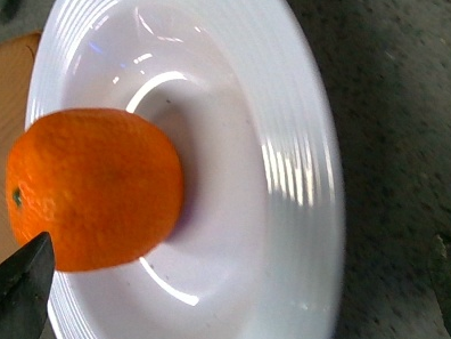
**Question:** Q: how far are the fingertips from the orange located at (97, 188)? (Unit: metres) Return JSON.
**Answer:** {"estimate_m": 0.080}

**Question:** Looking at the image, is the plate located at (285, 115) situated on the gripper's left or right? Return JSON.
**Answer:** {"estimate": "right"}

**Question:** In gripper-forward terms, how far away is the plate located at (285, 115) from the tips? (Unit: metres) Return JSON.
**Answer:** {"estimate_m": 0.037}

